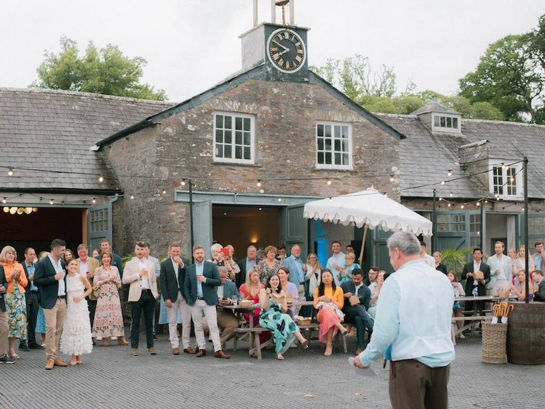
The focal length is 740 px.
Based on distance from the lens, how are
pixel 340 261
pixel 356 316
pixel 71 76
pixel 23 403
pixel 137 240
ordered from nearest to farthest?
pixel 23 403 → pixel 356 316 → pixel 340 261 → pixel 137 240 → pixel 71 76

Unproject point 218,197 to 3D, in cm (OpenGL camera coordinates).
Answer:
(-124, 16, -1702)

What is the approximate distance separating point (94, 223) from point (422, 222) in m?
8.11

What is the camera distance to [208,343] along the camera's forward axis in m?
12.7

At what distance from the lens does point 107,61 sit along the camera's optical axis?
122 ft

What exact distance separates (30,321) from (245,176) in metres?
6.69

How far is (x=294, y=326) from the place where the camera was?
1117 centimetres

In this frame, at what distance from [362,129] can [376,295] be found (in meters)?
7.16

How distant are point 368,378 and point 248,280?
3.40m

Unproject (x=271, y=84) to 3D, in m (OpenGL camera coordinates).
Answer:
(-0.03, 2.91, -17.86)

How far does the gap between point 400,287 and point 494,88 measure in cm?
3876

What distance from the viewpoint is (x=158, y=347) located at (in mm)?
12034

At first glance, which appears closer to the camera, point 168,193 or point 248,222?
point 168,193

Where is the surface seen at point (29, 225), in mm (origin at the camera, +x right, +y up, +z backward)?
(-8260, -728, -24936)

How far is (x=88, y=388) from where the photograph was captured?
8561 mm

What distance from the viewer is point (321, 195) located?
18265 millimetres

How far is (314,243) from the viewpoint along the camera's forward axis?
18.3 metres

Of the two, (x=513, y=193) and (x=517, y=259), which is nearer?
(x=517, y=259)

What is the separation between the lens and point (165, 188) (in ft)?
53.9

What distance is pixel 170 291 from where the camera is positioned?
447 inches

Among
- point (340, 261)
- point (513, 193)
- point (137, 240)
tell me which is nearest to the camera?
point (340, 261)

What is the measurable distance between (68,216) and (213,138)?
10.2 m

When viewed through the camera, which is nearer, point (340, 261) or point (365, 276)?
point (340, 261)
